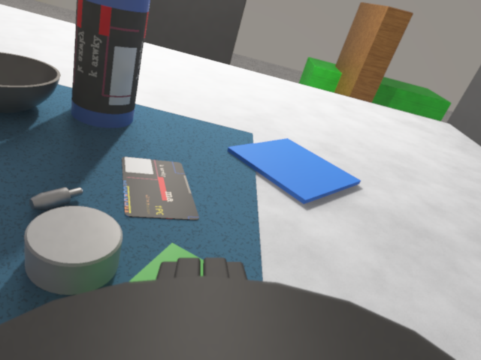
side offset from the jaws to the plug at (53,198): Left by 3.8 in.
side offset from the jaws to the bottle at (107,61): Left by 3.4 in.
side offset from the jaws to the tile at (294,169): Right by 3.8 in.
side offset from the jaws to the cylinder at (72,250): Left by 2.6 in.
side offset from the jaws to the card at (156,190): Left by 1.4 in.
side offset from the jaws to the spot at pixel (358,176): Right by 7.0 in.
